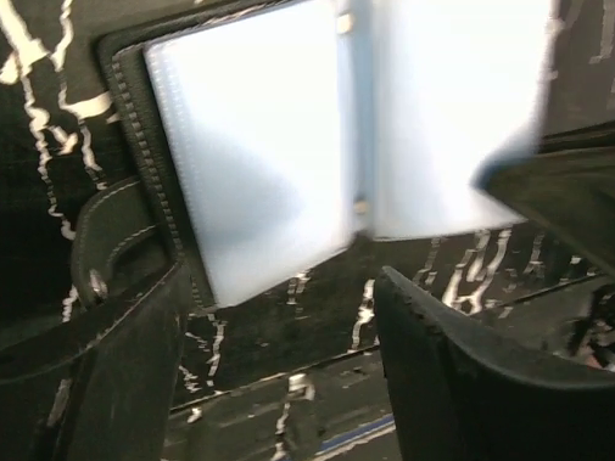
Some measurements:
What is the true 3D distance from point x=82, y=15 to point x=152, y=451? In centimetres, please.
11.0 centimetres
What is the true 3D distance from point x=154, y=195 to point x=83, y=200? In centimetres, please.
2.0 centimetres
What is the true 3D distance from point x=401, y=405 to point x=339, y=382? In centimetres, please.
14.6 centimetres
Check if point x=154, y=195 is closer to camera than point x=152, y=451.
no
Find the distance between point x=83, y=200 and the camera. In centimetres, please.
13.8 centimetres
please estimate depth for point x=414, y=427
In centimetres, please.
10.8 centimetres
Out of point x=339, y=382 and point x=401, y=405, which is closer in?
point x=401, y=405
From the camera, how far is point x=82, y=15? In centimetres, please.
11.6 centimetres
